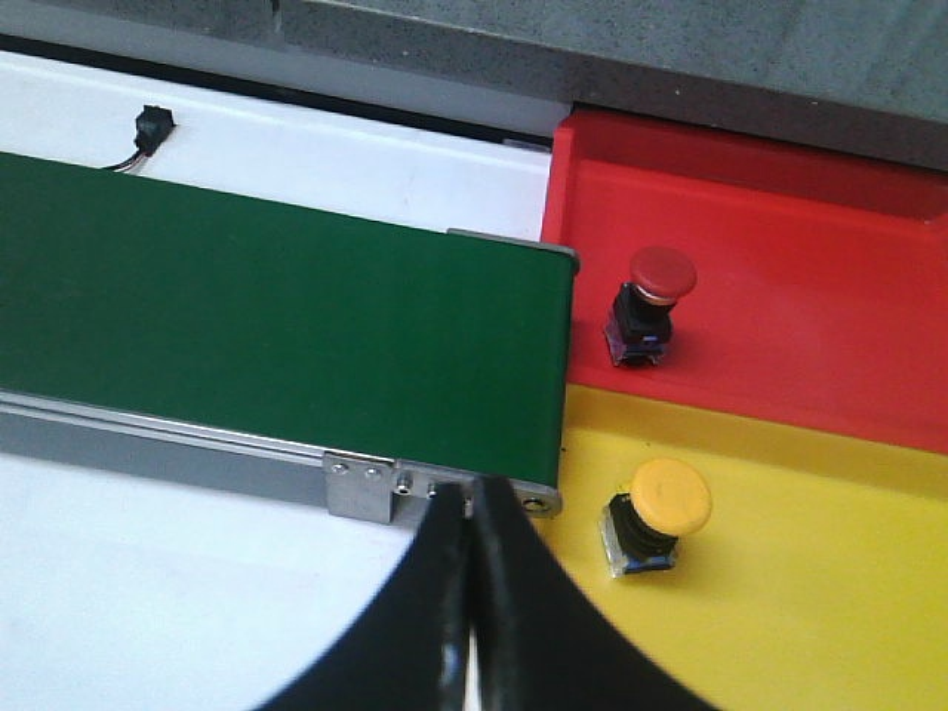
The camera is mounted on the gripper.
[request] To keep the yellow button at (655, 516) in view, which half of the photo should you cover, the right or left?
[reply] left
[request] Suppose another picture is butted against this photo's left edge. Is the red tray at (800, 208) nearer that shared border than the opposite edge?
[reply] no
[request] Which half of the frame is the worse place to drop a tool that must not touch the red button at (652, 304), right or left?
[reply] right
